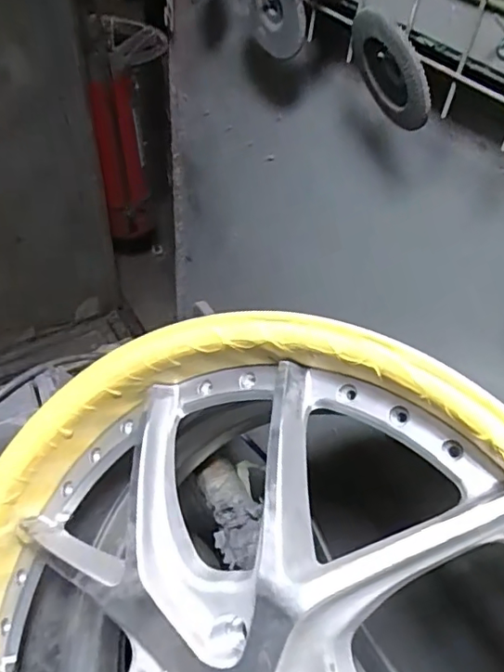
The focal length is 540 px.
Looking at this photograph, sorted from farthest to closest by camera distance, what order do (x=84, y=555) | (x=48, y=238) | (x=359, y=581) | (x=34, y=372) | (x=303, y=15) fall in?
1. (x=48, y=238)
2. (x=34, y=372)
3. (x=303, y=15)
4. (x=84, y=555)
5. (x=359, y=581)

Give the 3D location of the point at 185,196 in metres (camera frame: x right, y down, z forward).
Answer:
(-0.112, -0.235, 0.896)

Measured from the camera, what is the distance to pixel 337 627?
319mm

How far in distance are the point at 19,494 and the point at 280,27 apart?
19.17 inches

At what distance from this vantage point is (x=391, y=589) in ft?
1.03

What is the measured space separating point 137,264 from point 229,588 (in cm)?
160.7

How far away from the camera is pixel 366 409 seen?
37.0 cm

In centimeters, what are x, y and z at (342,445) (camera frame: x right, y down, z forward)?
(12.7, 15.2, 75.9)

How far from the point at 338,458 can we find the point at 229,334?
430mm

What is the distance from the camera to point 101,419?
461 mm

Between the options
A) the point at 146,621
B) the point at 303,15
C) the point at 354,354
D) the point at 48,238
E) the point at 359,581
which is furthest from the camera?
the point at 48,238

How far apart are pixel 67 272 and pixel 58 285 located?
0.159 feet

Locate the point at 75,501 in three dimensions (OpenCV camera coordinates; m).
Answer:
(-0.149, 0.140, 0.467)

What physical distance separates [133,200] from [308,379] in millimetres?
1415

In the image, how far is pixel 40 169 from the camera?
1.33 meters

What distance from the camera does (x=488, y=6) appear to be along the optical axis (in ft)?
1.11

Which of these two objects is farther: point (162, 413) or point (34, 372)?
point (34, 372)

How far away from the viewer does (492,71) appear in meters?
0.36

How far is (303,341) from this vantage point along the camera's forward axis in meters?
0.35

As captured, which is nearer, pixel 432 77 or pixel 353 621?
pixel 353 621

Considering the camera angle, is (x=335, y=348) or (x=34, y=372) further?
(x=34, y=372)

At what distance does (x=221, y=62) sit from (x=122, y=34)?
146.5cm

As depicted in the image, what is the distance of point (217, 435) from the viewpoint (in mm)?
549
